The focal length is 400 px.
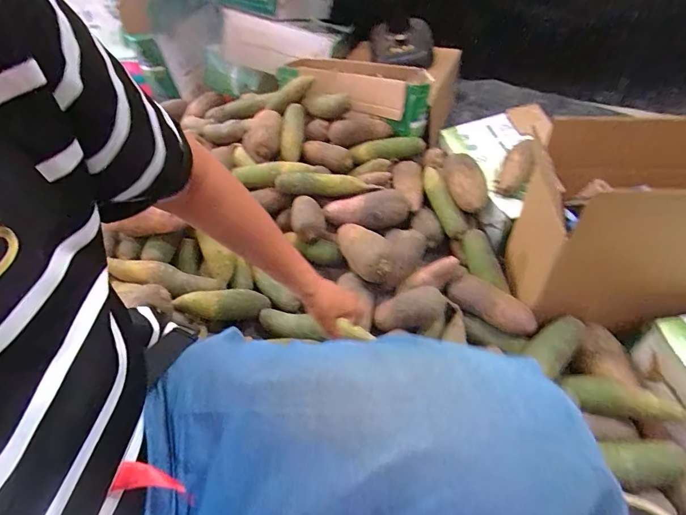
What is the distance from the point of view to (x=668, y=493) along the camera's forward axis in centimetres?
52.3

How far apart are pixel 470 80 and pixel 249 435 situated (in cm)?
125.2

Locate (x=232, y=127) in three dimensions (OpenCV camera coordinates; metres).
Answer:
(-0.332, -0.390, 1.193)

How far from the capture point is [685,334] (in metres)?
0.576

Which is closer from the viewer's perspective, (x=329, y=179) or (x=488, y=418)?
(x=488, y=418)

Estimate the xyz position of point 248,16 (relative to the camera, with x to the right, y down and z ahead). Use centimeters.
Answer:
(-26.0, -66.2, 109.2)

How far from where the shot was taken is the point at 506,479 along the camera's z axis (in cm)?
18.2

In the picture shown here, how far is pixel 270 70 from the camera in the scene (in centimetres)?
116.9

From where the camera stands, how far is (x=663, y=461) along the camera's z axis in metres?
0.515

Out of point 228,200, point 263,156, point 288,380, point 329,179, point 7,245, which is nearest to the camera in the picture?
point 7,245

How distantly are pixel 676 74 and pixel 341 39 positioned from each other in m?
0.940

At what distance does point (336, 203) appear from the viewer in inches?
35.79

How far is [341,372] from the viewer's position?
0.794ft

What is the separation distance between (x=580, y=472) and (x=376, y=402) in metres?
0.103

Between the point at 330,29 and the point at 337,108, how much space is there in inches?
13.30

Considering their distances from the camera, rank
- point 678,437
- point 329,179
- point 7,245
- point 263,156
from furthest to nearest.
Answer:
1. point 263,156
2. point 329,179
3. point 678,437
4. point 7,245

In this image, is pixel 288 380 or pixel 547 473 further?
pixel 288 380

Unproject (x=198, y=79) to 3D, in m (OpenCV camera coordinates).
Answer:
(-0.495, -0.607, 1.355)

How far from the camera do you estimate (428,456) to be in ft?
0.633

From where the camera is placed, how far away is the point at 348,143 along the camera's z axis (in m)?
1.050

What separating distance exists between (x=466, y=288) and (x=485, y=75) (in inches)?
29.10

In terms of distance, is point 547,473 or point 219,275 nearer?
point 547,473

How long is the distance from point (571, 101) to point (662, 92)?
0.874 feet
